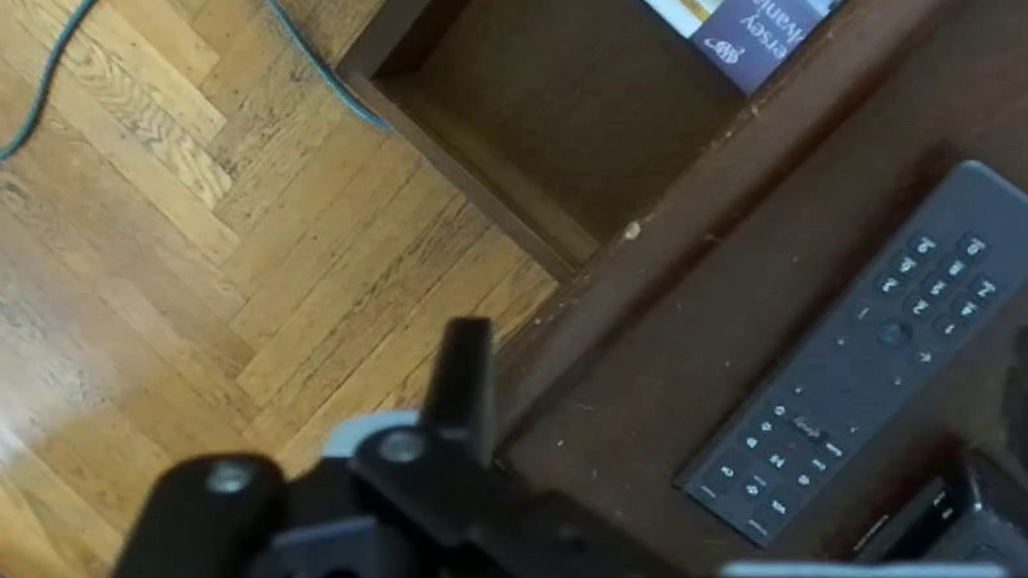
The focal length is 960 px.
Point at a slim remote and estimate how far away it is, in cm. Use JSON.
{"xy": [979, 236], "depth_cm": 33.7}
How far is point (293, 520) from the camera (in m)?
0.109
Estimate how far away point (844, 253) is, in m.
0.373
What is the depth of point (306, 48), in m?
1.081
